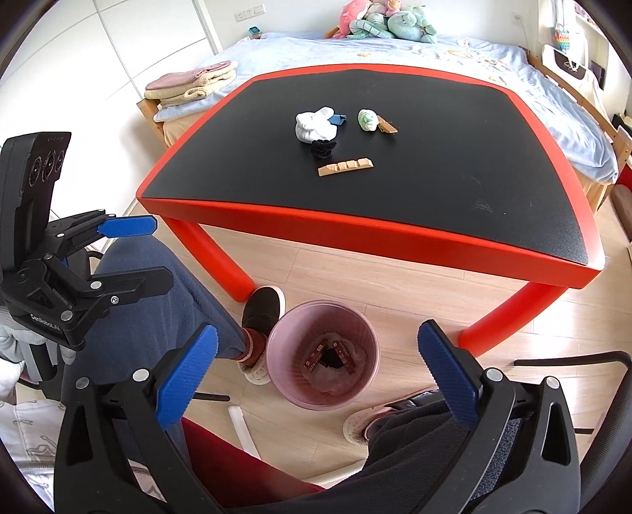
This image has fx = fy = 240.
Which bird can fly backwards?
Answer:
The hummingbird
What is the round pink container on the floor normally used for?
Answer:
It is normally used for holding rubbish.
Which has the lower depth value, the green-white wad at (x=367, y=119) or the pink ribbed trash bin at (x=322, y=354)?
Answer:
green-white wad
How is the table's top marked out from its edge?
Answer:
The top is a plain black surface bordered by a bright red rim.
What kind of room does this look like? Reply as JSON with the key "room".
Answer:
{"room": "bedroom"}
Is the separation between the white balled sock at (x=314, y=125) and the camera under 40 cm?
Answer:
yes
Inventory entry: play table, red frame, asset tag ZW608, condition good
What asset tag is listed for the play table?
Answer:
ZW608
